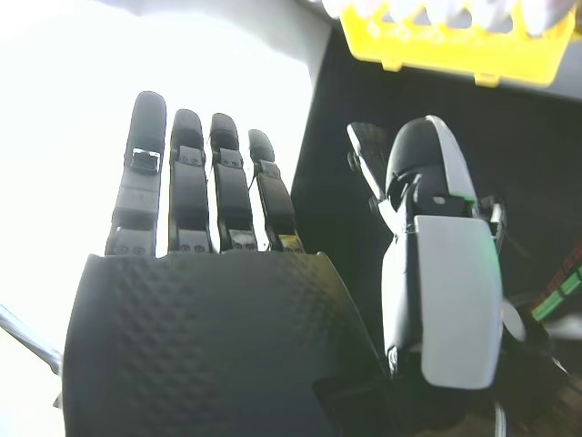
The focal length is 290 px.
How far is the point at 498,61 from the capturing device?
0.333 m

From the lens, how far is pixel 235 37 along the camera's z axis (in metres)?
0.476

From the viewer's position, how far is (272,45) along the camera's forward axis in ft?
1.743

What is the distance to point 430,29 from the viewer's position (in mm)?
367

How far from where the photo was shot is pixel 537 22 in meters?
0.245

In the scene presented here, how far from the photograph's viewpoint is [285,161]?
24.22 inches

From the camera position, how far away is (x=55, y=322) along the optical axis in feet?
1.245
